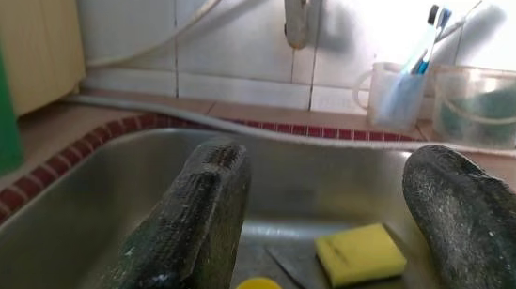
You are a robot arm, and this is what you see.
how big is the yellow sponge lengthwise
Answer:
94 millimeters
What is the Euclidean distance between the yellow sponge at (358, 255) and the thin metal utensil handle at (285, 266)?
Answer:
89 millimeters
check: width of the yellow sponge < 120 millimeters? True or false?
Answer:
True
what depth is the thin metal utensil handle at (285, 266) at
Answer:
456 millimeters
